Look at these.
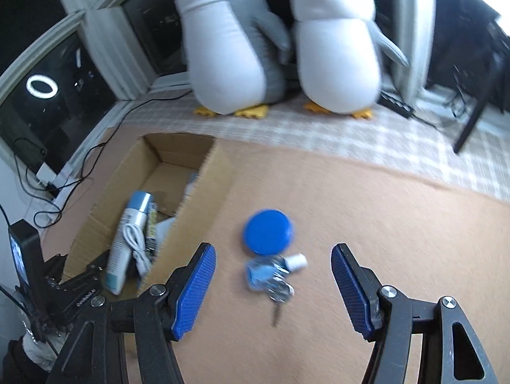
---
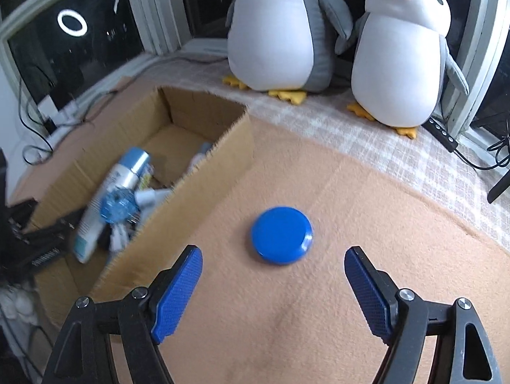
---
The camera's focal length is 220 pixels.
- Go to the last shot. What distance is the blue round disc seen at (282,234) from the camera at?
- The camera is 17.5 centimeters from the blue round disc seen at (282,234).
